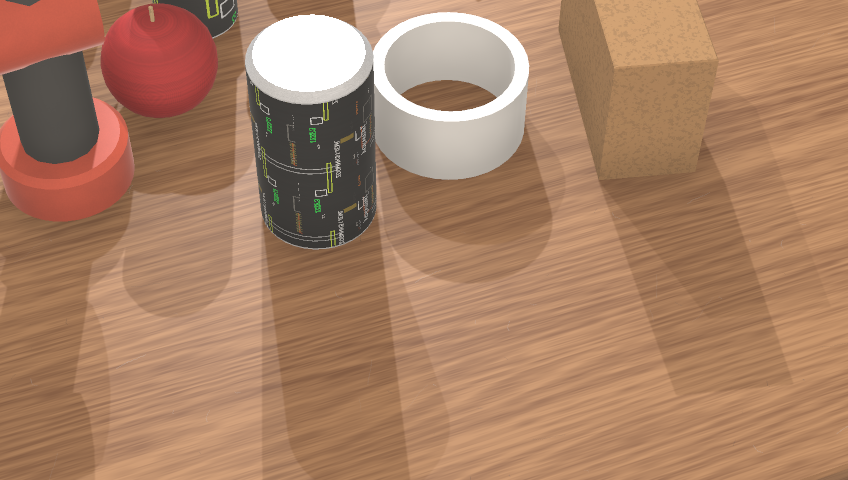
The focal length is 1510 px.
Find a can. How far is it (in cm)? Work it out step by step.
Location: (313, 129)
Opposite edges: (308, 15), (313, 248)
Apparent span = sqrt((313 - 308)^2 + (248 - 15)^2) = 233 px
True span ≈ 13.1 cm
Distance from the camera = focal length * true span / apparent span = 1510 * 13.1 / 233 = 84.9 cm
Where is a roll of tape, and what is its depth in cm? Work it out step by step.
Location: (457, 60)
Opposite edges: (451, 12), (451, 179)
Apparent span = 179 - 12 = 167 px
True span ≈ 10.4 cm
Distance from the camera = focal length * true span / apparent span = 1510 * 10.4 / 167 = 94.0 cm
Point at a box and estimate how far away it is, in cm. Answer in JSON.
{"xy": [640, 82], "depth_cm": 82.8}
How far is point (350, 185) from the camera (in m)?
0.814
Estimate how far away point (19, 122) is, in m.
0.827
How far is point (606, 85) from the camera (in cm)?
84.2
